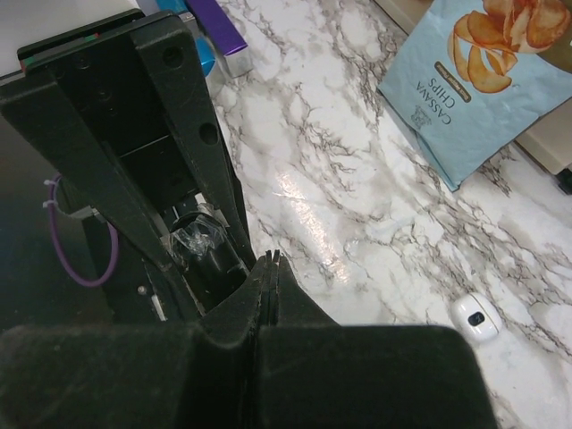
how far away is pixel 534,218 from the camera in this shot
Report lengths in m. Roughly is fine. 0.45 m
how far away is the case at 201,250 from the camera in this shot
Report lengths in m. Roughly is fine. 0.15 m
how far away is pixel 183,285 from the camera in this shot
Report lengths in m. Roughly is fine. 0.16 m
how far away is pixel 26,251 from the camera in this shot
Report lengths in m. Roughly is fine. 0.49 m
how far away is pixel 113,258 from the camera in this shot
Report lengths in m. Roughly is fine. 0.47 m
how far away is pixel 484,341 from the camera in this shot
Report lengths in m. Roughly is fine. 0.41 m
